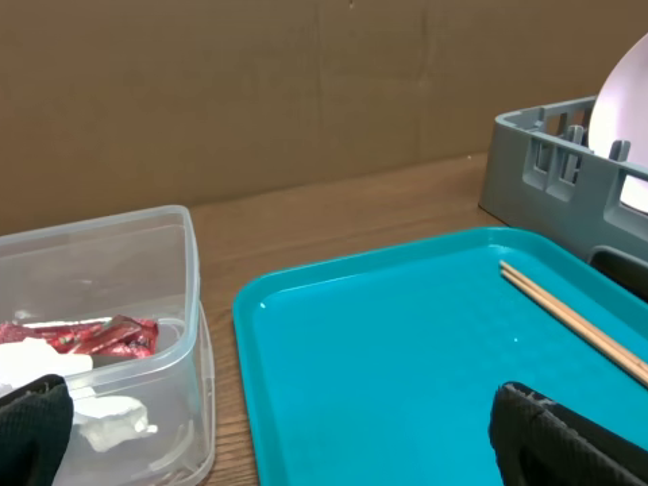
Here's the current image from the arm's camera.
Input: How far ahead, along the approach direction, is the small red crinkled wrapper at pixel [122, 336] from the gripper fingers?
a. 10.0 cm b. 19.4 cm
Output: b. 19.4 cm
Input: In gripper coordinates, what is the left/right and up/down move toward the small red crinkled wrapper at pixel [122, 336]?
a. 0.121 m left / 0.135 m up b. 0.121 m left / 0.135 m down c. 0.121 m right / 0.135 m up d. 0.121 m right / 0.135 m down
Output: b. 0.121 m left / 0.135 m down
